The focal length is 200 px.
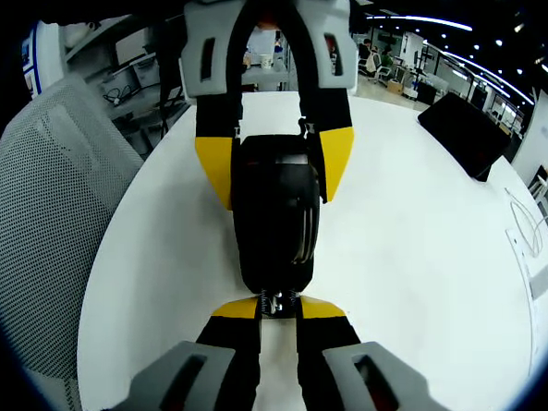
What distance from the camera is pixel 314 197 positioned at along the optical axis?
0.089 m

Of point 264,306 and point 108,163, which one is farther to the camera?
point 108,163

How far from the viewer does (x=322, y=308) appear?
3.33 inches

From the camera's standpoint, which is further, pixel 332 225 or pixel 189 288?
pixel 332 225

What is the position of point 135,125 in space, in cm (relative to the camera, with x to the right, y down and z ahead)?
(-103.0, -60.1, 110.1)

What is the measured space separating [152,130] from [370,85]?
14.413ft

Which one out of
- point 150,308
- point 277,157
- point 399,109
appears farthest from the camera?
point 399,109

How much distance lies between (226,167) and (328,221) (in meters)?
0.106

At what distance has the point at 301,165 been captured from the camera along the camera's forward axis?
0.089m

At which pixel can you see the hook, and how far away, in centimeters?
[280,300], 10.9 centimeters

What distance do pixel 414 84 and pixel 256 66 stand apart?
4458 mm

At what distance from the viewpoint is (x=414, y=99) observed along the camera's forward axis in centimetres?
313.9

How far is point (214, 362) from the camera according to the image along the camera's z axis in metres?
0.047

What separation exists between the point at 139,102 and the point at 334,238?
118.1cm

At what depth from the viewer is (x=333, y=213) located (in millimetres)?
176

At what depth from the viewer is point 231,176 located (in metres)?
0.104

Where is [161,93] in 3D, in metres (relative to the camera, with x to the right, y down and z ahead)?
(-0.593, -0.591, 0.786)

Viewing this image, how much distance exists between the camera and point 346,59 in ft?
0.252
